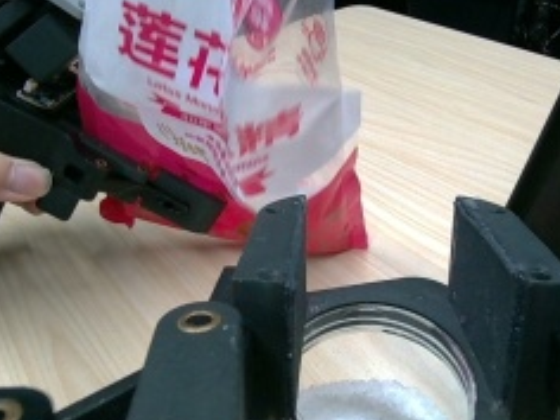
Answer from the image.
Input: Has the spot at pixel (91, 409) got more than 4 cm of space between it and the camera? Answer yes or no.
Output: Yes.
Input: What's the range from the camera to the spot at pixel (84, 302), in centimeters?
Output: 29.2
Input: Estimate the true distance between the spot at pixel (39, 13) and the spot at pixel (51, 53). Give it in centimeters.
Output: 1.7
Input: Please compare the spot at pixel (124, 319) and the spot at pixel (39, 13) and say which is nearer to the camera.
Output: spot at pixel (39, 13)
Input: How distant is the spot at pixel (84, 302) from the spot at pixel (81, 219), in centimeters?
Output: 7.9
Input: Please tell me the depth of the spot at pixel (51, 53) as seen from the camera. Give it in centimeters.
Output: 23.7
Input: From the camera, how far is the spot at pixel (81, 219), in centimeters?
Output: 35.3
